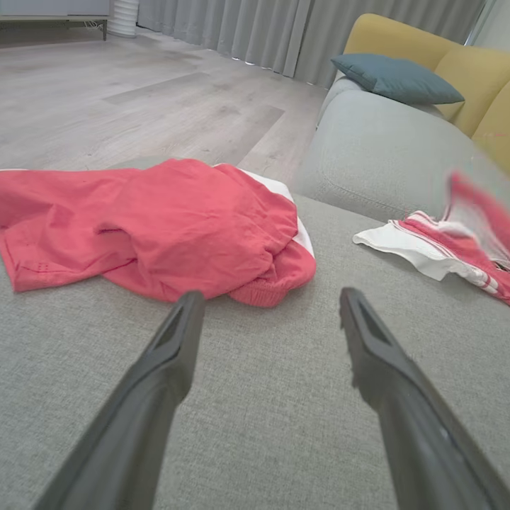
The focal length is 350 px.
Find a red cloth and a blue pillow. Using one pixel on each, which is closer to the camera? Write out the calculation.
Red cloth: at (176, 227), depth: about 22.2 cm
Blue pillow: at (393, 78), depth: about 145.8 cm
Comparison: 22.2 < 145.8
Closer to the camera: red cloth
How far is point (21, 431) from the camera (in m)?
0.164
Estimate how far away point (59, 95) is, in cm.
146.3
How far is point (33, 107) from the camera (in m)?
1.304
